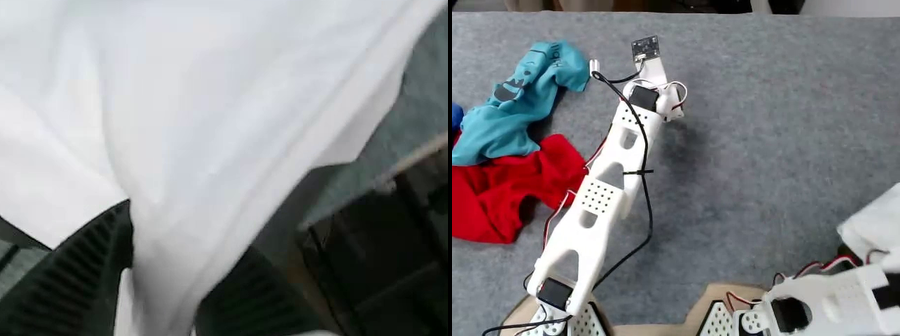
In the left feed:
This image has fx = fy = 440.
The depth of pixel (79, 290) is 4 in.
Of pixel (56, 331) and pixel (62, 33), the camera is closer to pixel (56, 331).
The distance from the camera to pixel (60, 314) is 3 in.
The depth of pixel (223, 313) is 4 in.
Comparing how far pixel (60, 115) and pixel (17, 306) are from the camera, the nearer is pixel (17, 306).
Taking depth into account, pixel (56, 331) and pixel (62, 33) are 5 in apart.
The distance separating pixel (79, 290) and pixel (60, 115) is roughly 4 in.
